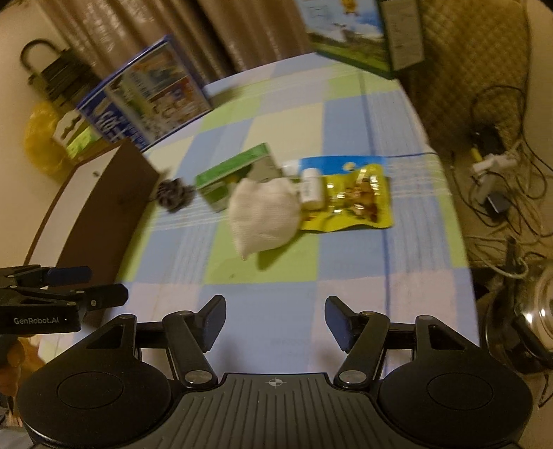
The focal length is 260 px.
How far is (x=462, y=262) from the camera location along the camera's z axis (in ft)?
0.698

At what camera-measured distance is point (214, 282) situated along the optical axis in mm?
307

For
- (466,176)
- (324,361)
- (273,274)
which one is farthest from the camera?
(466,176)

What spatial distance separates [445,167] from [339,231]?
541 mm

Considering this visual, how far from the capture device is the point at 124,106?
0.483 metres

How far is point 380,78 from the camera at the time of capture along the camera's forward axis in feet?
1.389

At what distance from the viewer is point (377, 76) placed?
428mm

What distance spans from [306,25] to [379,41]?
23.8 cm

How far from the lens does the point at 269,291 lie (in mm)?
275

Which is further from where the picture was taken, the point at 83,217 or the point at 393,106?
the point at 393,106

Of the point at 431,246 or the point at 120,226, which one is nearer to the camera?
the point at 431,246

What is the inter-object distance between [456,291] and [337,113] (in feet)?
1.070

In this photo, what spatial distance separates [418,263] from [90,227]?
44.4 centimetres

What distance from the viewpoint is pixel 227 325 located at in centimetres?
26.8

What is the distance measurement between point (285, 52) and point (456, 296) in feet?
5.094

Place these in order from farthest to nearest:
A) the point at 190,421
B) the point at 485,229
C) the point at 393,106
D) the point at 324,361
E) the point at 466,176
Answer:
the point at 466,176 → the point at 485,229 → the point at 393,106 → the point at 324,361 → the point at 190,421

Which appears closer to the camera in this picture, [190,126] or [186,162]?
[186,162]

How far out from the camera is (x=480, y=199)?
0.510 m

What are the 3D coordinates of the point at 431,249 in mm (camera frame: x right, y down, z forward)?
(158, 24, 233)

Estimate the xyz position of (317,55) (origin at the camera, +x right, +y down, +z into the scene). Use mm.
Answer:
(105, -430, 562)

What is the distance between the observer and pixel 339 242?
0.278m

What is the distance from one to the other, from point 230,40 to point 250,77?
972 millimetres

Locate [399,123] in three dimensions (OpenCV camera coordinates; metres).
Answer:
(0.183, -0.152, 0.343)
